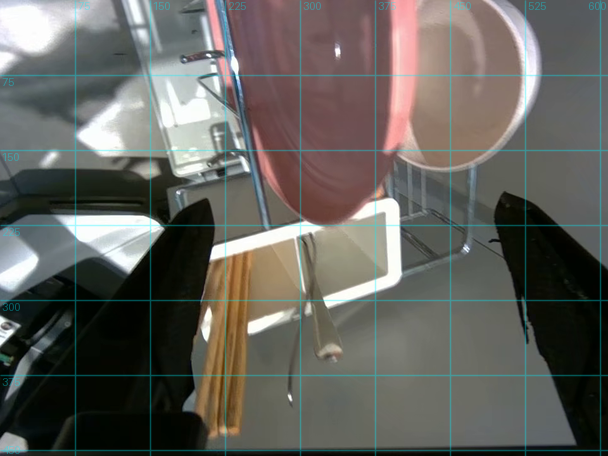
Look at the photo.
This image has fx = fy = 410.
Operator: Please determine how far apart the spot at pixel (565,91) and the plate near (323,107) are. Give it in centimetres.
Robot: 25.8 centimetres
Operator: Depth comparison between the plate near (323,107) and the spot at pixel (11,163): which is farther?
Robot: The spot at pixel (11,163)
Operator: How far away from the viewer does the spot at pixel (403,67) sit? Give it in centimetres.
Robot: 15.6 centimetres
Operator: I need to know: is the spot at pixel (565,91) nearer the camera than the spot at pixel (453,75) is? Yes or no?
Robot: No
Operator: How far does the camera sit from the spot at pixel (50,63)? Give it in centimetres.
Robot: 72.3 centimetres
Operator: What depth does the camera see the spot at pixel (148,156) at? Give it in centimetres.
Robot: 82.2 centimetres
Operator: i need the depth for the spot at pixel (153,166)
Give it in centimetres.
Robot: 83.1 centimetres
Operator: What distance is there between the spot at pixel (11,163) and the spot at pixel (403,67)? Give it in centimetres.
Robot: 84.6 centimetres
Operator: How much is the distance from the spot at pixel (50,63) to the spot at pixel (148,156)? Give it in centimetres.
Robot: 21.4 centimetres
